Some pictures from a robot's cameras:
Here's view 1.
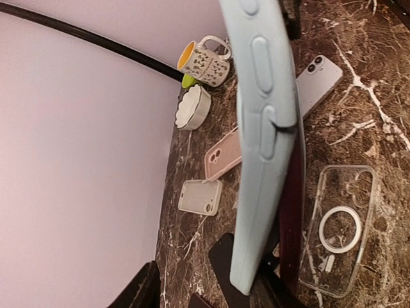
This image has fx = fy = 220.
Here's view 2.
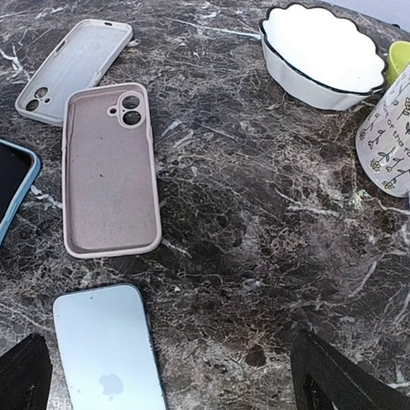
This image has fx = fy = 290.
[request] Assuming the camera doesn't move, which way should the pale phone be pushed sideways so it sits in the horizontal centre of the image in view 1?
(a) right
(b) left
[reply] b
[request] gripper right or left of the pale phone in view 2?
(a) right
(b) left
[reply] a
